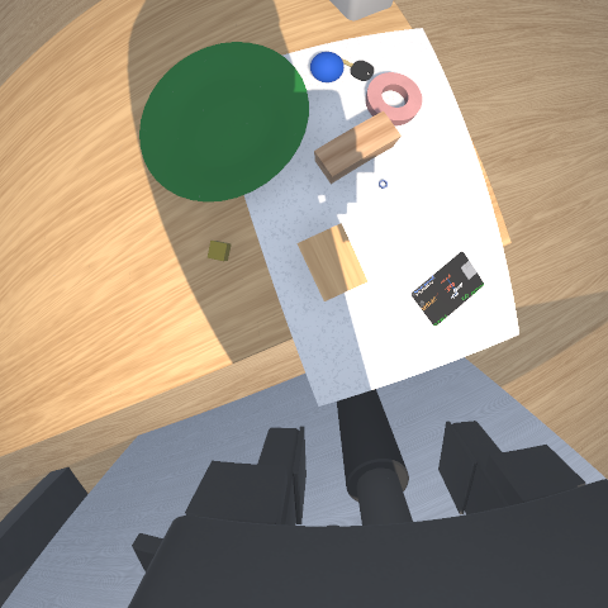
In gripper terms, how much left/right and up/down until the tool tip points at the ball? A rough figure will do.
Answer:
Left by 2 cm, up by 28 cm
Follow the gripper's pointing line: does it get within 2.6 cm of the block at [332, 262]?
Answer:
No
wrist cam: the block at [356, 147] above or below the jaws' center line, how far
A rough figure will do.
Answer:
Up by 18 cm
